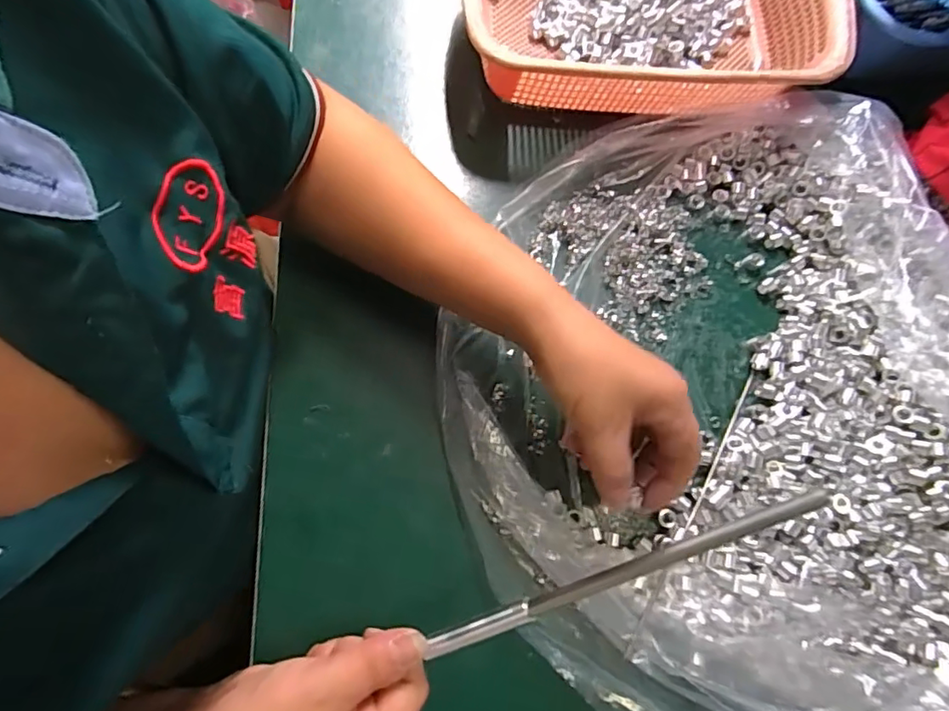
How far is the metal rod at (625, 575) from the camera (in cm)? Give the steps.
Endpoints: (423, 652), (827, 494)
Physical size ≈ 20.6 cm
Size in the image = sqrt((827 - 423)^2 + (652 - 494)^2) = 434 px
Focal length ≈ 560 px
Depth = focal length * physical size / size in the image = 560 * 20.6 / 434 = 26.6 cm
